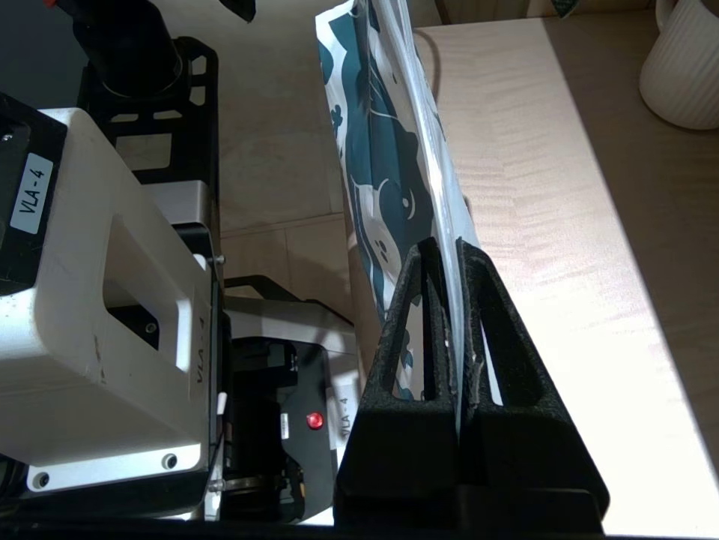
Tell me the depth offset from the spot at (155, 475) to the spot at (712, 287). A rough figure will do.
-7 cm
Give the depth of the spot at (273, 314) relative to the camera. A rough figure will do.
89 cm
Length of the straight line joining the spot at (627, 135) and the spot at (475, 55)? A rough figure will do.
16 cm
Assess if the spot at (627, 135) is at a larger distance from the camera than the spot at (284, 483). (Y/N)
N
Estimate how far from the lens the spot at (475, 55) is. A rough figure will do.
44 cm
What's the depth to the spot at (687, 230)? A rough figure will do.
34 cm
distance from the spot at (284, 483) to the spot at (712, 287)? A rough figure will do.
69 cm
